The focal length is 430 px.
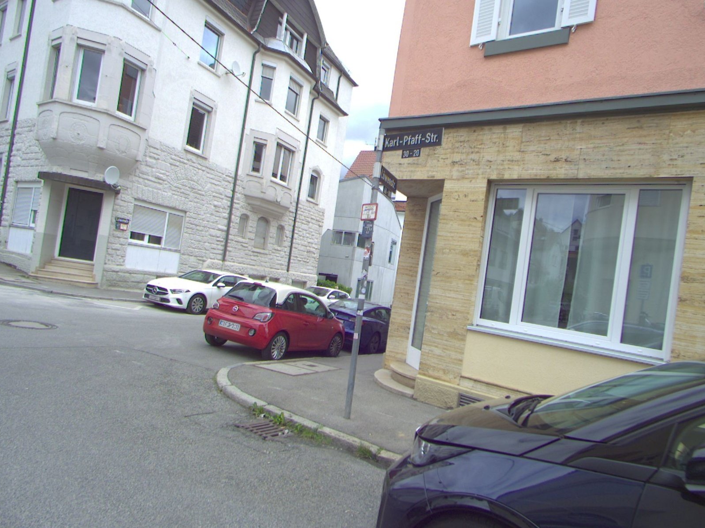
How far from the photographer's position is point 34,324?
307 inches

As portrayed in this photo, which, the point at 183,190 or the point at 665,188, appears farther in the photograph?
the point at 183,190

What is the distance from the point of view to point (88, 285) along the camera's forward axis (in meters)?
14.3

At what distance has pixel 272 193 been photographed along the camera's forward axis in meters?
20.8

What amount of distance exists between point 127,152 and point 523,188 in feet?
44.2

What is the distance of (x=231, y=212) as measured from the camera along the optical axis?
19512mm

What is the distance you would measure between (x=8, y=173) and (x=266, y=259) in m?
10.4

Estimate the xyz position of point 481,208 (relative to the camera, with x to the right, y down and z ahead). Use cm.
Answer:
(179, -73, 594)

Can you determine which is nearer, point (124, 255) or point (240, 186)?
point (124, 255)

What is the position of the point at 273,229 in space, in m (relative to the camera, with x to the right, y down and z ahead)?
(-3.95, -1.70, 22.16)

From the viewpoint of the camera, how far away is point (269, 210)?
21344 mm

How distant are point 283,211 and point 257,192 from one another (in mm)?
2103

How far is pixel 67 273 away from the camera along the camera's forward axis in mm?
14426

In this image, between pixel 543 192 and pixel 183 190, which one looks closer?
pixel 543 192

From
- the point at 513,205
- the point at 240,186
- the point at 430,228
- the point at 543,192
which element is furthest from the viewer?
the point at 240,186

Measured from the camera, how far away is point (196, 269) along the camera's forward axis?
722 inches

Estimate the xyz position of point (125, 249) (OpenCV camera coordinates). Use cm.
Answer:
(-792, -48, 1558)

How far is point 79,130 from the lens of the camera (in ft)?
45.8

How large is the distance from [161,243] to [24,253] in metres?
4.27

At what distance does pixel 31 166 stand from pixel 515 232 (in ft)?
55.2

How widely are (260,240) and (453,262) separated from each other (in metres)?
16.8

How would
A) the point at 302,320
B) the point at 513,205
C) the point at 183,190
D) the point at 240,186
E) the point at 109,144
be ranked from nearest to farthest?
1. the point at 513,205
2. the point at 302,320
3. the point at 109,144
4. the point at 183,190
5. the point at 240,186

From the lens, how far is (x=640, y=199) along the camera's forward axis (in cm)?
504
